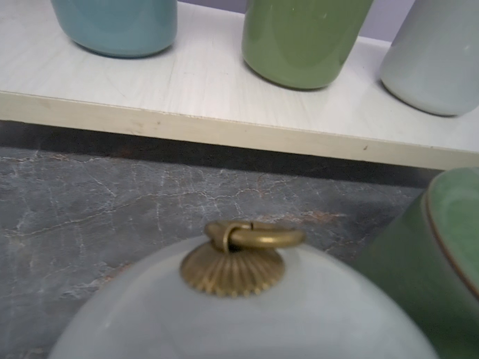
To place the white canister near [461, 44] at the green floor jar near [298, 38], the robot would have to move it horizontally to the left in the image.
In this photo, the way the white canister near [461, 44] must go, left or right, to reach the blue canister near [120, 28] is left.
